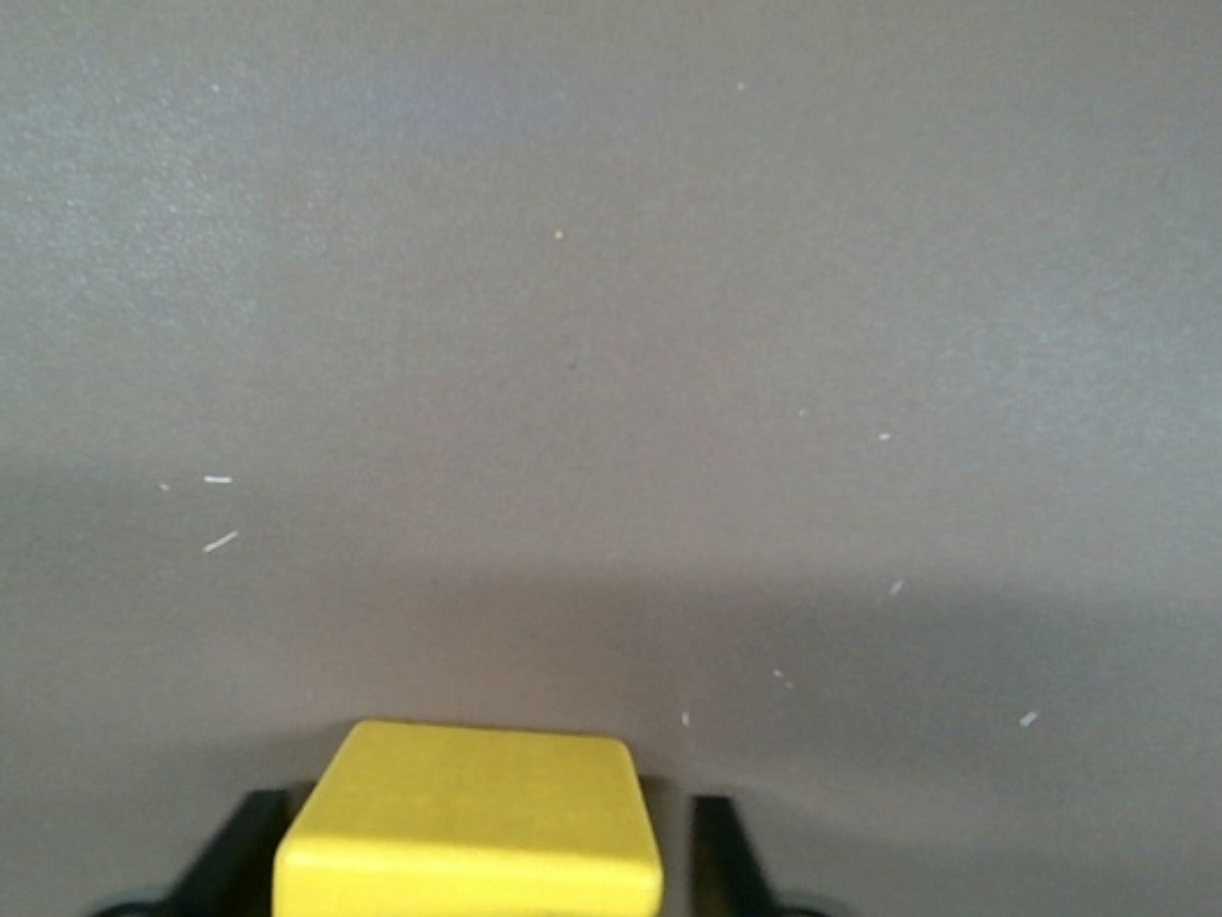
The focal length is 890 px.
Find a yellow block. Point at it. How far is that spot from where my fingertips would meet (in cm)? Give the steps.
Where the fingertips would meet: at (498, 835), depth ≈ 16.4 cm
Yellow block: at (472, 876), depth ≈ 11.0 cm
Ahead = object depth - fingertip depth = 11.0 - 16.4 = -5.4 cm
Right of the fingertips ≈ 0.0 cm
Down from the fingertips ≈ -1.5 cm
Distance = √(ahead² + right² + down²) = √((-5.4)² + 0.0² + (-1.5)²) = 5.6 cm
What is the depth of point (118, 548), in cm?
15.0
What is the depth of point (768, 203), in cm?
14.7
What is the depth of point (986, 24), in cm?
14.5
